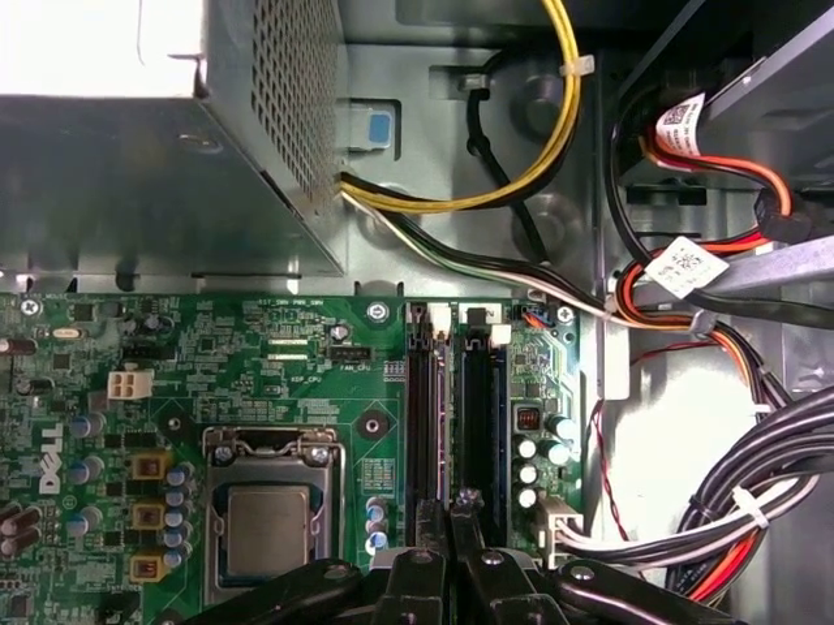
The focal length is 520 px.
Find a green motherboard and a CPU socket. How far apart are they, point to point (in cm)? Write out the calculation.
Green motherboard: at (201, 443), depth ≈ 19.4 cm
CPU socket: at (274, 478), depth ≈ 19.1 cm
Difference in the image plane ≈ 3.1 cm
Depth difference = 19.4 − 19.1 = 0.3 cm
Straight-line distance = √(difference in the image plane² + depth difference²) = √(3.1² + 0.3²) = 3.1 cm
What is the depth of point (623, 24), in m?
0.197
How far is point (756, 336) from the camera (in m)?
0.176
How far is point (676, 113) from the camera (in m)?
0.148
